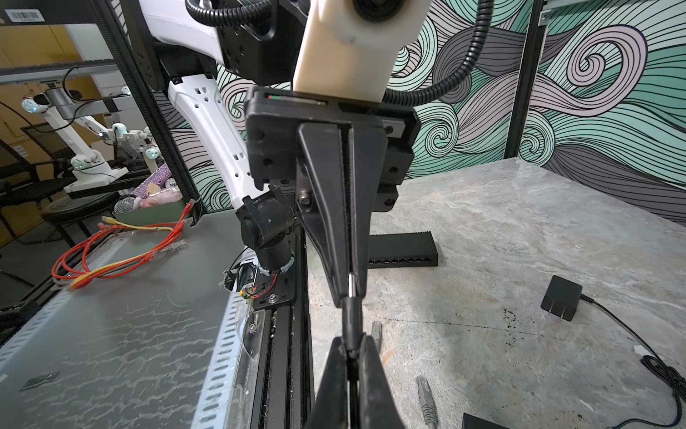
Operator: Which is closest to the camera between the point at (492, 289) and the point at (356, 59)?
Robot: point at (356, 59)
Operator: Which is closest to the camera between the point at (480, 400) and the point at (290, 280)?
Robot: point at (480, 400)
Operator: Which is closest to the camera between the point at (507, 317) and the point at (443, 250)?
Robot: point at (507, 317)
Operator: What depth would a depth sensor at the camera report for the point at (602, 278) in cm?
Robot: 38.0
